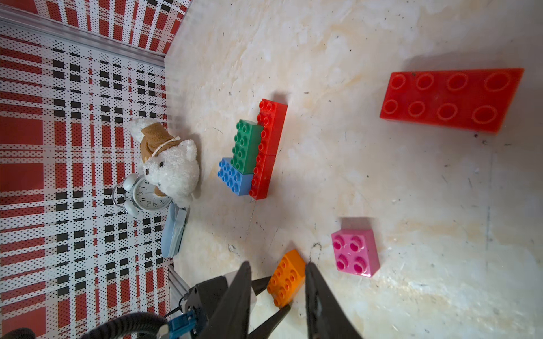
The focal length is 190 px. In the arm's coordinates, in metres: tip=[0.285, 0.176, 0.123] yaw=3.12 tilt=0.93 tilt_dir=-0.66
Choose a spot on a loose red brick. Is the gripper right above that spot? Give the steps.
Loose red brick: at (449, 99)
Where the gripper would land: (360, 233)
Gap right in the picture ~ 0.058 m
Gap up in the picture ~ 0.092 m
Picture right, in the arm's axes = (cos(yaw), sin(yaw)) = (cos(3.12), sin(3.12)) = (-1.000, 0.022)
Picture up, in the arm's axes = (-sin(yaw), cos(yaw)) = (-0.022, -1.000)
Move = gap right * picture right + gap up * picture up = 0.058 * (-1.000, 0.022) + 0.092 * (-0.022, -1.000) = (-0.060, -0.091) m
Target = tip + move = (0.285, 0.176) + (-0.060, -0.091) = (0.225, 0.085) m
Length of the move = sqrt((-0.060)**2 + (-0.091)**2) = 0.109 m
Lined up (within 0.02 m)? 0.109 >= 0.02, so no
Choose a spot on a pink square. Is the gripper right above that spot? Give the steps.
Pink square: at (354, 252)
Where the gripper would land: (360, 233)
Gap right in the picture ~ -0.004 m
Gap up in the picture ~ -0.014 m
Picture right, in the arm's axes = (cos(yaw), sin(yaw)) = (cos(3.12), sin(3.12)) = (-1.000, 0.022)
Picture up, in the arm's axes = (-sin(yaw), cos(yaw)) = (-0.022, -1.000)
Move = gap right * picture right + gap up * picture up = -0.004 * (-1.000, 0.022) + (-0.014) * (-0.022, -1.000) = (0.004, 0.014) m
Target = tip + move = (0.285, 0.176) + (0.004, 0.014) = (0.289, 0.190) m
Length of the move = sqrt(0.004**2 + 0.014**2) = 0.015 m
Lined up (within 0.02 m)? 0.015 < 0.02, so yes
